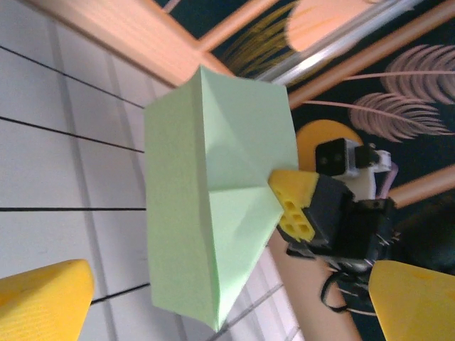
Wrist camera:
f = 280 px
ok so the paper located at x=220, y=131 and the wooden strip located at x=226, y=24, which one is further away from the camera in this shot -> The wooden strip.
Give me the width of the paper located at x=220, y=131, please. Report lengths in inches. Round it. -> About 4 inches.
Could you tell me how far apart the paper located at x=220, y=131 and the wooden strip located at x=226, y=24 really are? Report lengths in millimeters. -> About 471 millimeters.
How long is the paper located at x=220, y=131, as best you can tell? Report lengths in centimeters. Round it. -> About 19 centimeters.
